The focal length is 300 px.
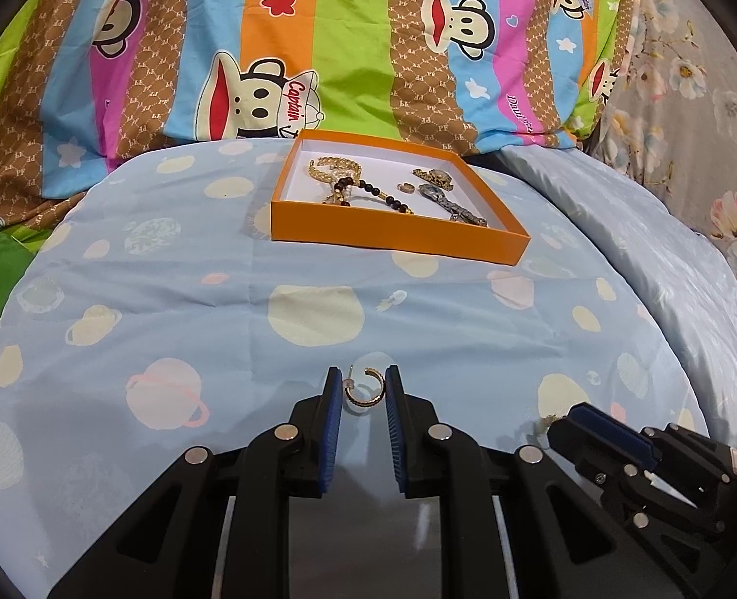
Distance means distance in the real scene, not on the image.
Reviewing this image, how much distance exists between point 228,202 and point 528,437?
0.922 feet

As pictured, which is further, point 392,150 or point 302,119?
point 302,119

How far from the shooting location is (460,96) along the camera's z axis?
48.8 cm

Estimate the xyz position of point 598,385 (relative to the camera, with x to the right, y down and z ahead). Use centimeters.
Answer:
(16.8, 6.3, 16.4)

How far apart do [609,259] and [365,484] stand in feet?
1.363

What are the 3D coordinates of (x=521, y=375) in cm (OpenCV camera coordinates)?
(9.4, 4.6, 16.2)

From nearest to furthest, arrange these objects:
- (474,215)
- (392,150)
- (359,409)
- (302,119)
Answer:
(359,409)
(474,215)
(392,150)
(302,119)

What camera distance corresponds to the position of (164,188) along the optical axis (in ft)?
0.781

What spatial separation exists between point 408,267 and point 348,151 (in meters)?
0.221

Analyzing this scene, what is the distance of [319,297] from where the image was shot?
175mm

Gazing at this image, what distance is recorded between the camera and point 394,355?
15.8 cm

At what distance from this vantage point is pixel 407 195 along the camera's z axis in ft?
0.978

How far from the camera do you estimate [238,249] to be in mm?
193

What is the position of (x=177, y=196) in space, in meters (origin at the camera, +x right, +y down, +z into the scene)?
(-0.182, -0.098, 0.230)

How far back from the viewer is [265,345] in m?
0.148

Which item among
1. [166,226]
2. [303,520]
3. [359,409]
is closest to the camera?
[303,520]

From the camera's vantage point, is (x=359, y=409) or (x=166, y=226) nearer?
(x=359, y=409)

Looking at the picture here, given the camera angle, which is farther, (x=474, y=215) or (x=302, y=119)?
(x=302, y=119)

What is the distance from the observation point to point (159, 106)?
1.081 feet

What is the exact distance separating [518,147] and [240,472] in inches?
25.68

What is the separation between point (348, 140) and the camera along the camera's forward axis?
0.339 meters

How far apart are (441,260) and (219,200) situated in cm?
19.9

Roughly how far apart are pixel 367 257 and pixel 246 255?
0.276ft
